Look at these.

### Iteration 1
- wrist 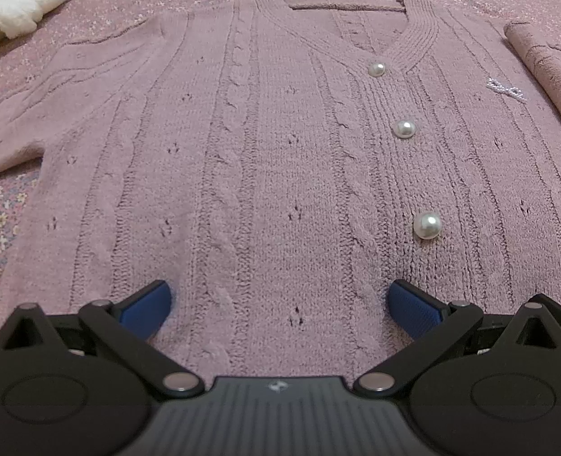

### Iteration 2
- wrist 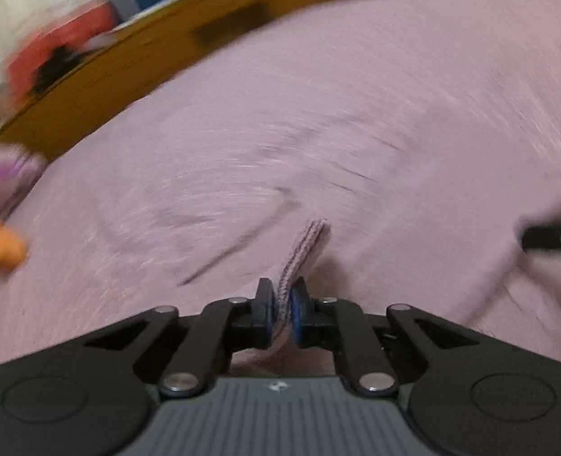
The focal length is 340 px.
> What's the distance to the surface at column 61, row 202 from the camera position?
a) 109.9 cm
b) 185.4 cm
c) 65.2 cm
c
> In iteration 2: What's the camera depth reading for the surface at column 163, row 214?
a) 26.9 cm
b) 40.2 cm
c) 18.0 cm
b
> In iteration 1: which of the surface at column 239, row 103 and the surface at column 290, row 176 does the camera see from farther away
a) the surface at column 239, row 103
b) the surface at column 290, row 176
a
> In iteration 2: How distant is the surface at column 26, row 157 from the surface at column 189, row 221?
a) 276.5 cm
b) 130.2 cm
b
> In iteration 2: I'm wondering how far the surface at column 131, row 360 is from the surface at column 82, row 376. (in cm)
1.2 cm.
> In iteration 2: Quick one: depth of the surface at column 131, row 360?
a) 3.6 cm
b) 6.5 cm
b
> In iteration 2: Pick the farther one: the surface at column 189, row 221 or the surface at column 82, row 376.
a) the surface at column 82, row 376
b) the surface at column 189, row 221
b
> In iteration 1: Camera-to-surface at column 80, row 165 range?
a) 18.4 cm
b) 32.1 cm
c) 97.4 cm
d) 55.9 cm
a
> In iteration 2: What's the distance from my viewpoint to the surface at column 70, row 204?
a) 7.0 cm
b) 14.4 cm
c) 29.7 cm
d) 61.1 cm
d
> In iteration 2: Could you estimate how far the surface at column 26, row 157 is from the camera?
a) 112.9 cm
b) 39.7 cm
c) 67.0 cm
a
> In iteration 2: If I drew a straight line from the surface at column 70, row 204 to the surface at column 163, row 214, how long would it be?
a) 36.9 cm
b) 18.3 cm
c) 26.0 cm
a
